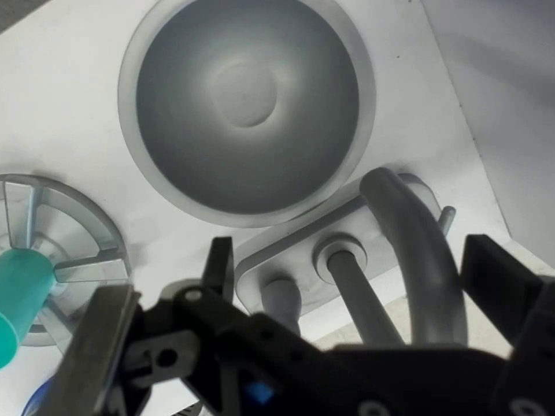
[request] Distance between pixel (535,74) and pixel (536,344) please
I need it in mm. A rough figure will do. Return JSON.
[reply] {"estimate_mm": 133}
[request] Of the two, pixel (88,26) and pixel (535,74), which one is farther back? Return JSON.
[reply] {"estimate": "pixel (88,26)"}
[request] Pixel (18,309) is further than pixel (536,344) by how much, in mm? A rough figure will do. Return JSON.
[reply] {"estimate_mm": 154}
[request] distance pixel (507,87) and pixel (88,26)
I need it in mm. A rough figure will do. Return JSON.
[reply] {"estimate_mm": 237}
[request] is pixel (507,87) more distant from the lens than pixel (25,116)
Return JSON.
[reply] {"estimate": false}
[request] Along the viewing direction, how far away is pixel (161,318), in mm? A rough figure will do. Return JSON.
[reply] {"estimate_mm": 112}
